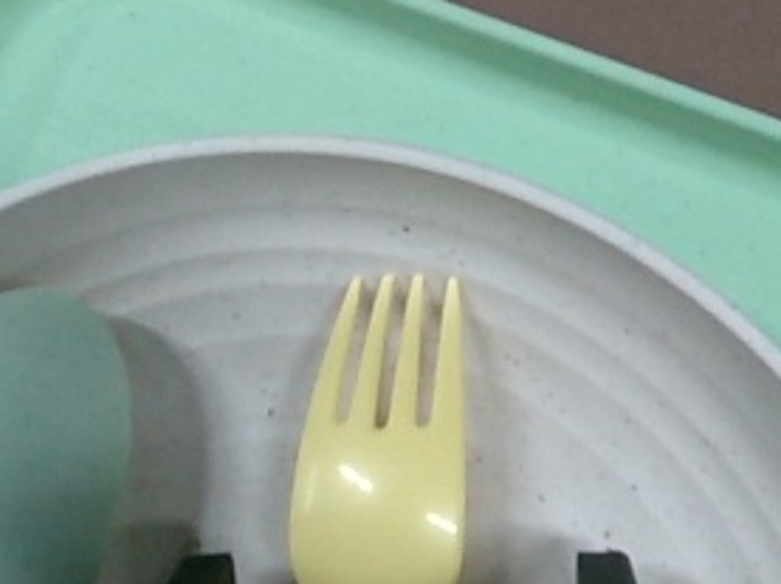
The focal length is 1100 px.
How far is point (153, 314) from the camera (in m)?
0.170
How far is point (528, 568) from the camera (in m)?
0.166
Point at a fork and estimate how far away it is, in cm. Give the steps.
Location: (379, 464)
Edge pixels: (297, 581), (458, 581)
Apparent size = 458 − 297 = 161 px
Real size ≈ 2.3 cm
Depth = focal length × real size ÷ apparent size = 1100 × 2.3 ÷ 161 = 15.7 cm
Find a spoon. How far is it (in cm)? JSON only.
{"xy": [9, 441], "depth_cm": 14.7}
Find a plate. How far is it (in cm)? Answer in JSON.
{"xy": [644, 427], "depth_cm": 16.6}
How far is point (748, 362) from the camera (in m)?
0.151
